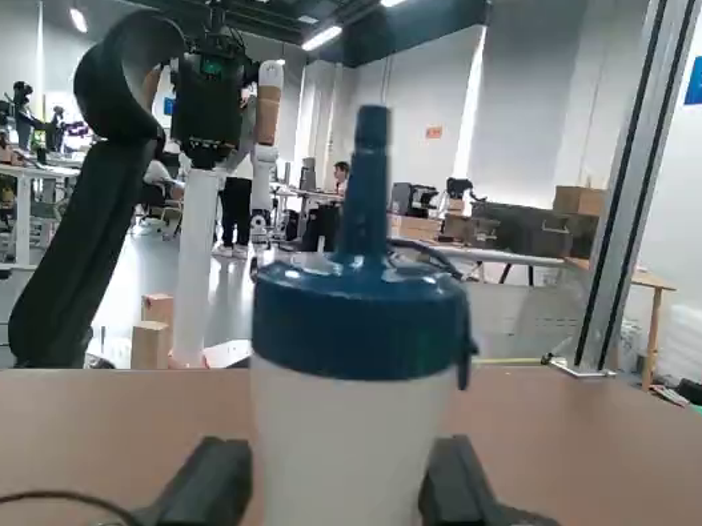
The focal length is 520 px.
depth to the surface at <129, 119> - 76 centimetres
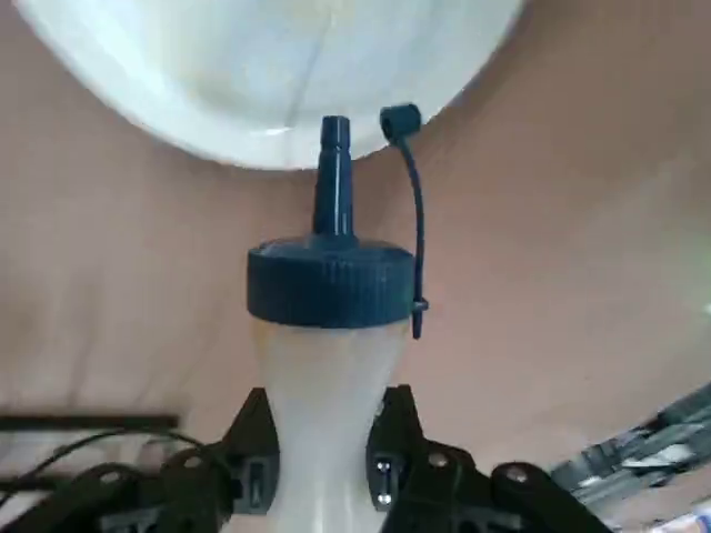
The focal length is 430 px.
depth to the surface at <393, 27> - 18 centimetres
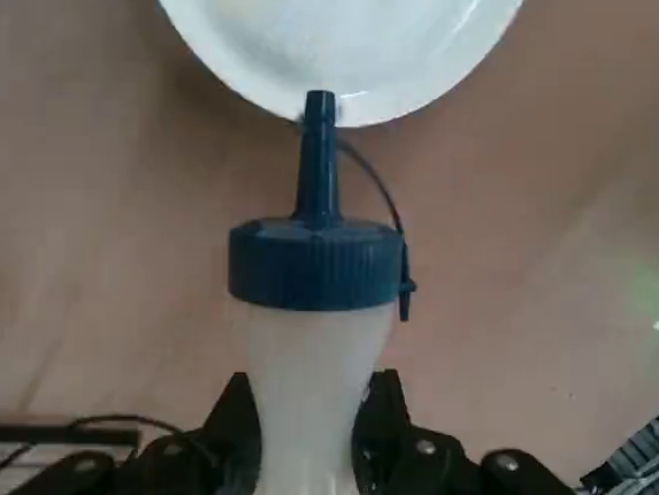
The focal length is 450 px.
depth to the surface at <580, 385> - 53 centimetres
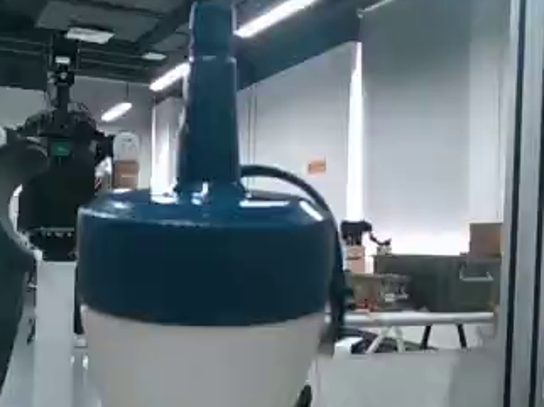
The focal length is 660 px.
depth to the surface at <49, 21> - 714 centimetres
